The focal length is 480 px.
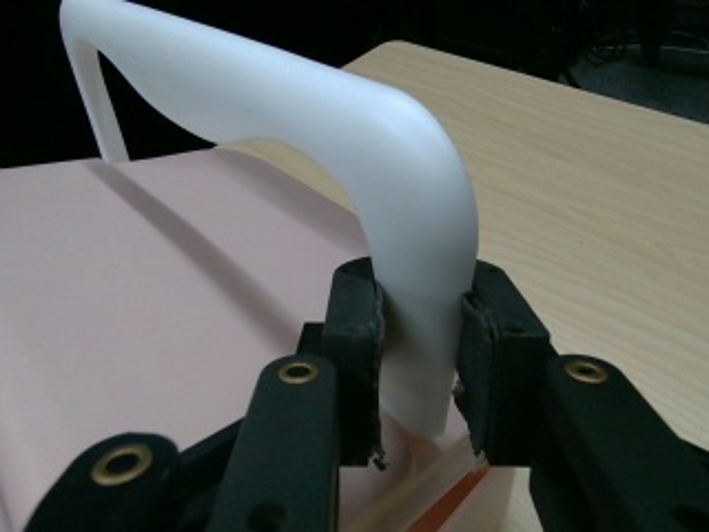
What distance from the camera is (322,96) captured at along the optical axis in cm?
8.5

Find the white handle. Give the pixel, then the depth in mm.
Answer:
(348,123), 82 mm

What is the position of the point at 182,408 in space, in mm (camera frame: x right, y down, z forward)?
(-37, 31, 105)

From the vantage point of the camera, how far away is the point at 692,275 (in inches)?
13.23

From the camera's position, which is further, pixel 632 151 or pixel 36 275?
pixel 632 151

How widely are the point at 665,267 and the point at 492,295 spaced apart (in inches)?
13.00

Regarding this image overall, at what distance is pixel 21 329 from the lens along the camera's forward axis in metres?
0.134

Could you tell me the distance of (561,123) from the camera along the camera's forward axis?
18.92 inches

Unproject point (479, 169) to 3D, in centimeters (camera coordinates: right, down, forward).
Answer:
(12.0, -9.2, 45.7)

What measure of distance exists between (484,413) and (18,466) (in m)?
0.090

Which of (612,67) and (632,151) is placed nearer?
(632,151)

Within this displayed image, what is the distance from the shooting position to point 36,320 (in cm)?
13.9

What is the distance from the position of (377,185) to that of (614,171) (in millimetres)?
414

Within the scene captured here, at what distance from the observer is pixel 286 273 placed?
16.9 centimetres

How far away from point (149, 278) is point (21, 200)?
0.077 meters

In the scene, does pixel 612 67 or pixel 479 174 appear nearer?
pixel 479 174

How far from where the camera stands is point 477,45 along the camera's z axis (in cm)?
152.6

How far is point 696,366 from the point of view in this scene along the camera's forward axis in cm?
29.3
